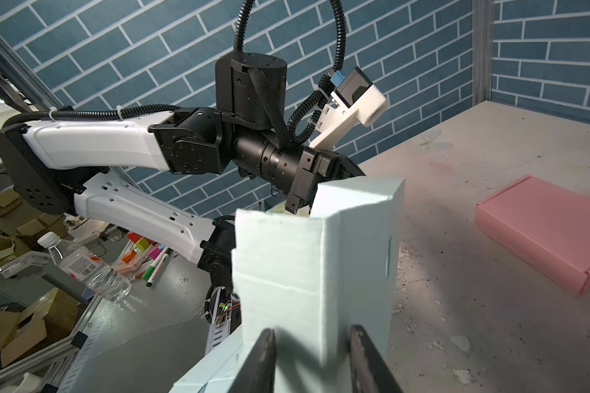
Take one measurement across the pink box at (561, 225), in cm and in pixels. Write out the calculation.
Actual span ≈ 12.3 cm
Endpoints: (542, 272), (575, 193)
Apparent span = √((575 − 542)² + (272 − 193)²) = 86 px
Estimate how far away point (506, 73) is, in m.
0.643
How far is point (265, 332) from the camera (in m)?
0.089
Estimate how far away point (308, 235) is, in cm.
7.5
